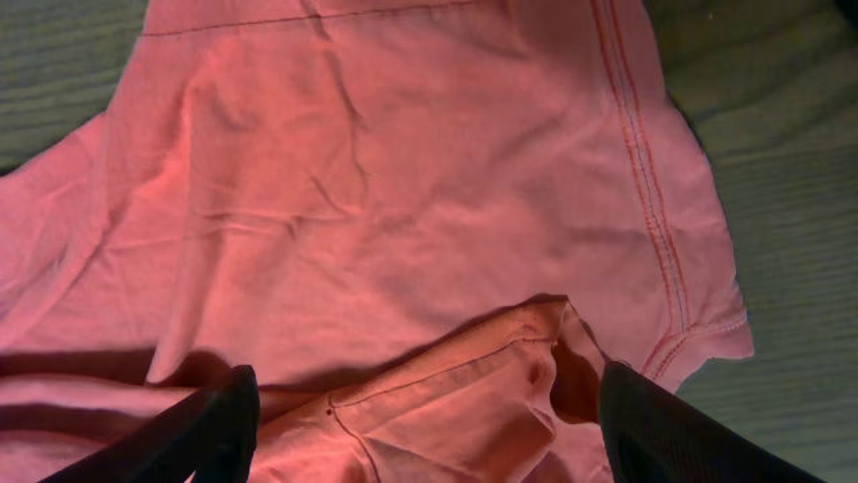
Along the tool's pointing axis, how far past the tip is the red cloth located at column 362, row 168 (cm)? The red cloth located at column 362, row 168: 13.2 cm.
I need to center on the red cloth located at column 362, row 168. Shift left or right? Left, I think.
